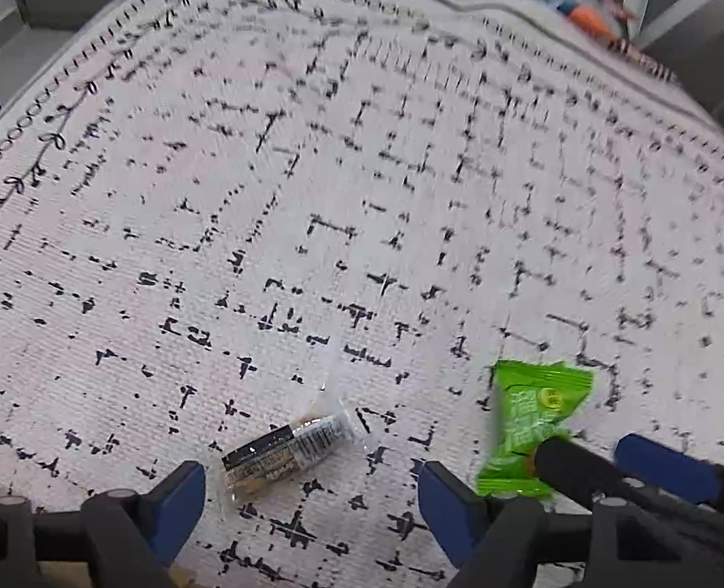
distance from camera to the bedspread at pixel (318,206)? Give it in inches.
I'd estimate 10.1 inches.
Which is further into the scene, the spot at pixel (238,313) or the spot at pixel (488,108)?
I think the spot at pixel (488,108).
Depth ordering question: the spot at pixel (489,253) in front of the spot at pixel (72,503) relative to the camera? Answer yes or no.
No
